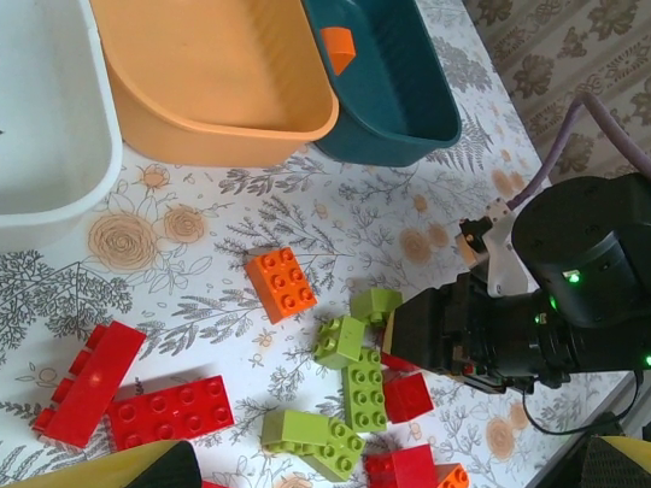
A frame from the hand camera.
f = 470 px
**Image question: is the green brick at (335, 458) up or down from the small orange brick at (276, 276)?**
down

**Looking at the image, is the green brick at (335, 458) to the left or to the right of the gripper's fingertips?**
left

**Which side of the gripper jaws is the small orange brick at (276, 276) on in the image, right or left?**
left

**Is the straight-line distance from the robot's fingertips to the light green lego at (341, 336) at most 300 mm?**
Yes.

